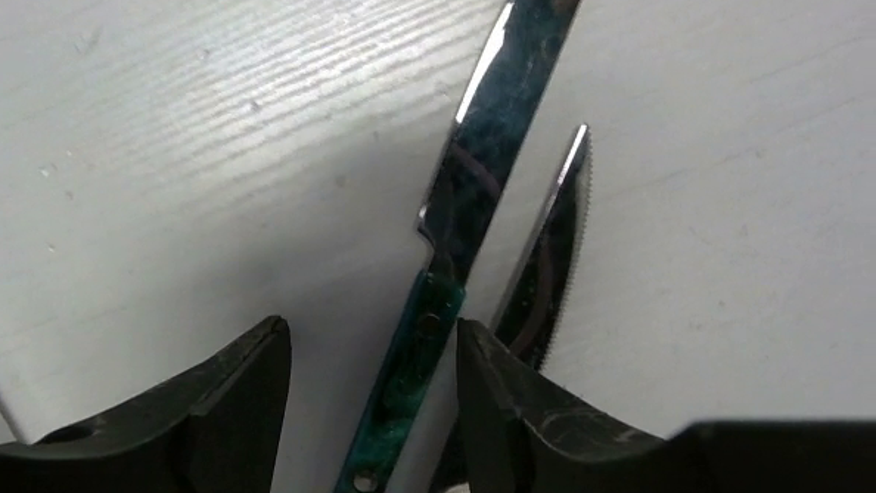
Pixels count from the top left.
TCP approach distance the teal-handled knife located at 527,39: 48 mm
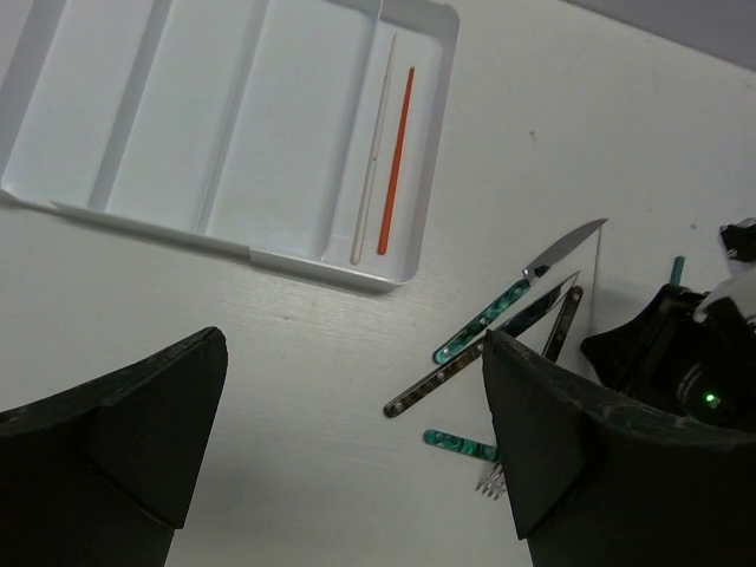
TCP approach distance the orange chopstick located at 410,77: 358 mm
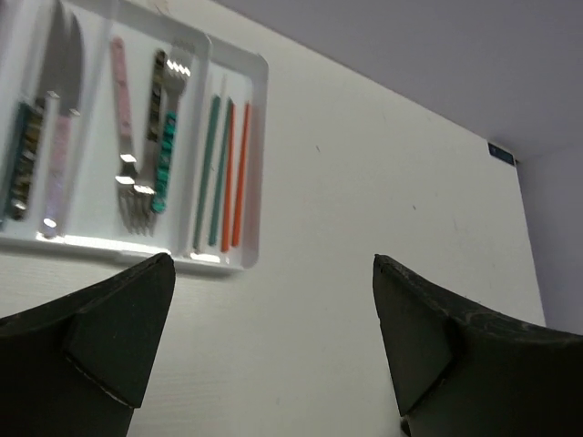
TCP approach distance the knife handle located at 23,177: 141 mm
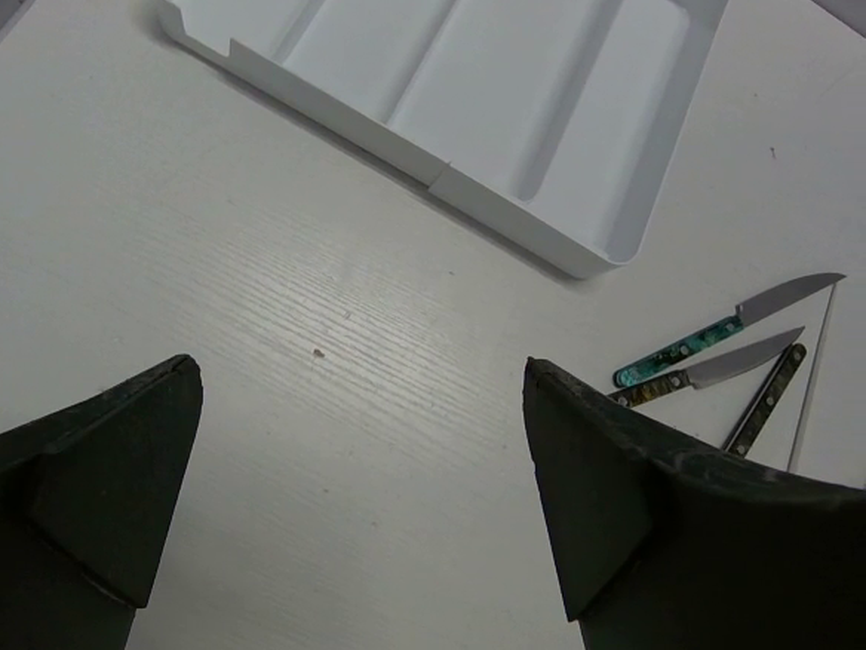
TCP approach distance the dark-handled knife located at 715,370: 145 mm
